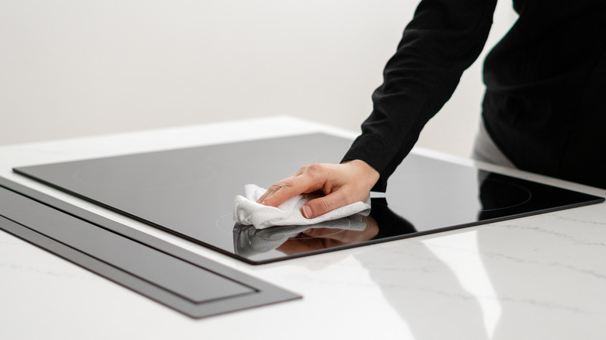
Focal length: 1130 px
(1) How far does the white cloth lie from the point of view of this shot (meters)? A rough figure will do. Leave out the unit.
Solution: 1.5
